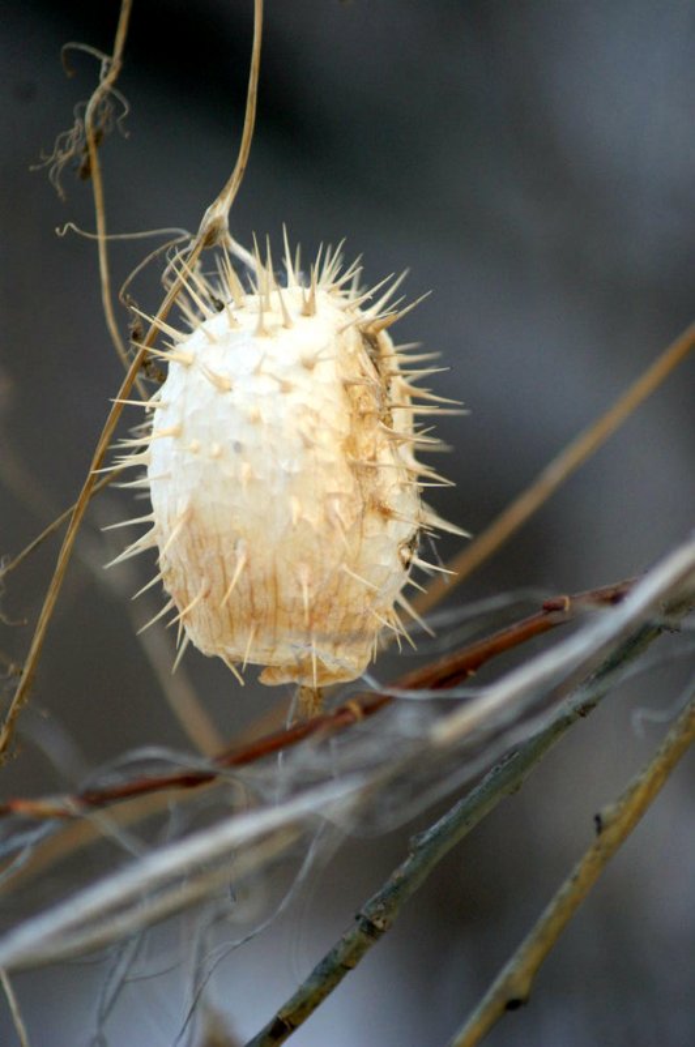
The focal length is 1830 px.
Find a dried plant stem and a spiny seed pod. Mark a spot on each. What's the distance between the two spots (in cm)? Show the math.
Dried plant stem: pixel (438, 849), depth ≈ 18.8 cm
Spiny seed pod: pixel (286, 471), depth ≈ 19.3 cm
Difference across the image ≈ 4.2 cm
Depth difference = 19.3 - 18.8 = 0.5 cm
Total distance = √(difference across the image² + depth difference²) = √(4.2² + 0.5²) = 4.2 cm
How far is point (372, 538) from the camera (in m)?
0.201
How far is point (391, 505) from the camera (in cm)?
20.3
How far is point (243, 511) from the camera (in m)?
0.193
